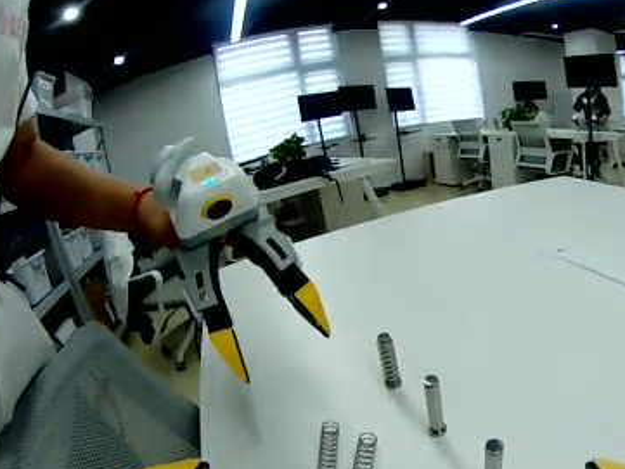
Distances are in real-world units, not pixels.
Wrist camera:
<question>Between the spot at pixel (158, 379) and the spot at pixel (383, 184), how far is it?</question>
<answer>Roughly 4.888 m in a straight line.</answer>
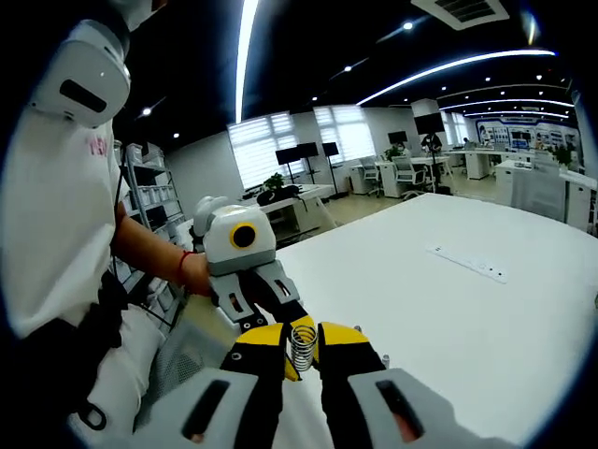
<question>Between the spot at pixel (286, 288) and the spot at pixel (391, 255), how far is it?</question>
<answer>Roughly 0.486 m in a straight line.</answer>
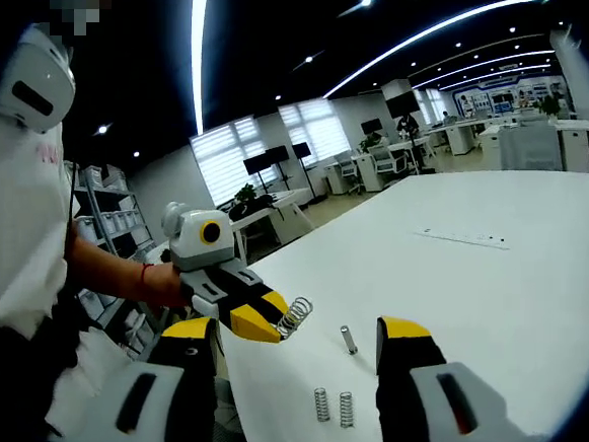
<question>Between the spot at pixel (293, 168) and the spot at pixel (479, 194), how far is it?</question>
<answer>Roughly 4.642 m in a straight line.</answer>
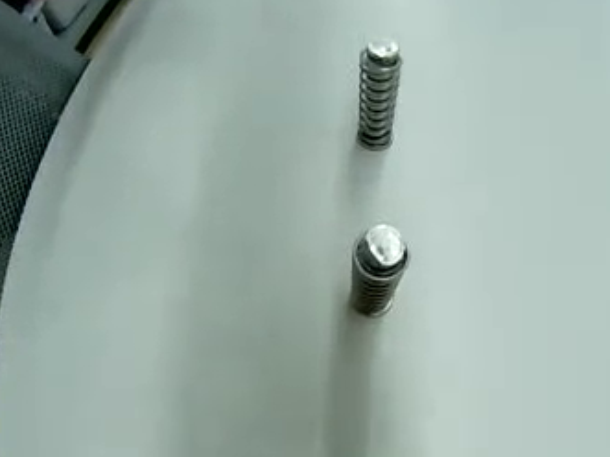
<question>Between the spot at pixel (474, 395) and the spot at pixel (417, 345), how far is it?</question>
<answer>Roughly 0.032 m in a straight line.</answer>
